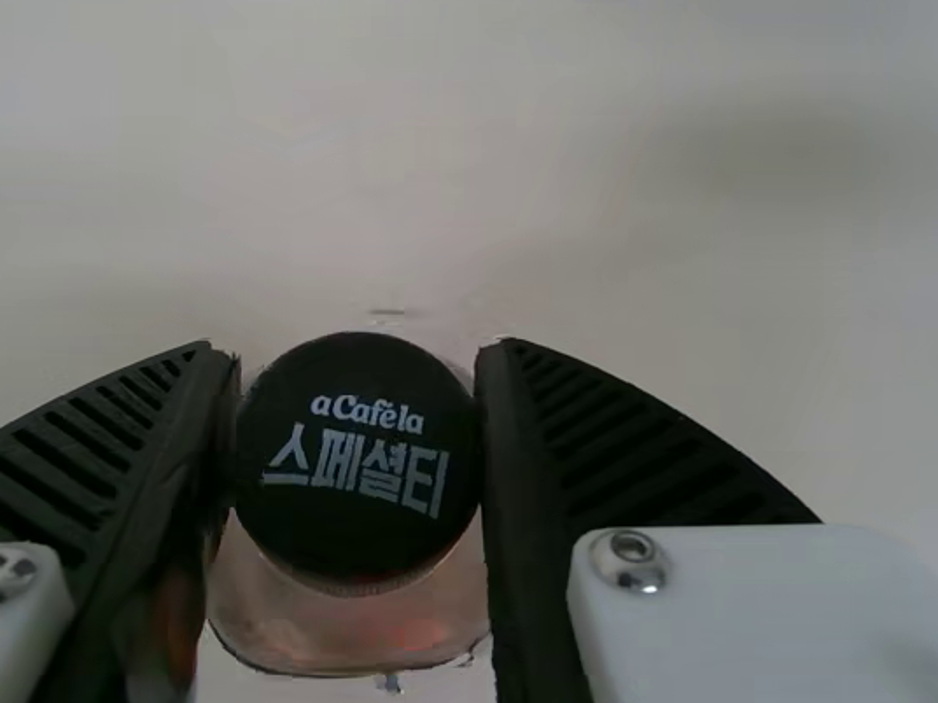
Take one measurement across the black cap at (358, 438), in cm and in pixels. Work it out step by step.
True size ≈ 3.9 cm
Opposite edges: (358, 333), (358, 584)
Apparent size = 584 - 333 = 251 px
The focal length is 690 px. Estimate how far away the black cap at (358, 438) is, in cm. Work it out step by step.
Depth = focal length * true size / apparent size = 690 * 3.9 / 251 = 10.7 cm
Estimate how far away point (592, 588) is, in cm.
6.3
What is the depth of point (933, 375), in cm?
29.4
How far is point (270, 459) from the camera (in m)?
0.10
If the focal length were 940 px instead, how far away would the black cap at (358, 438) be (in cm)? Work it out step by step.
Depth = focal length * true size / apparent size = 940 * 3.9 / 251 = 14.6 cm
